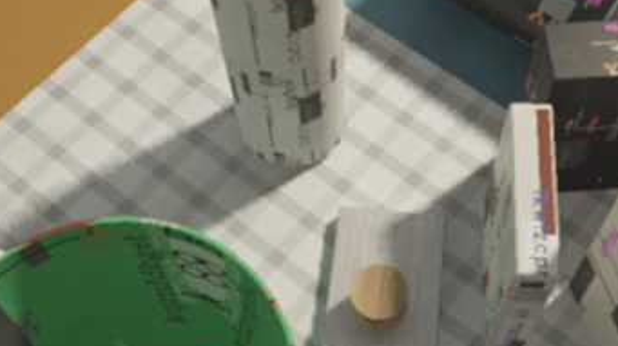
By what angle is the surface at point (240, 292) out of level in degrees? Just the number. 84
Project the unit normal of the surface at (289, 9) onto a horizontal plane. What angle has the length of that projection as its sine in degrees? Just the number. 90
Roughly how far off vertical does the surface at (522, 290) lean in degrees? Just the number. 0
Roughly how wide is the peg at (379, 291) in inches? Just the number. 1
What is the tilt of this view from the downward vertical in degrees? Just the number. 29
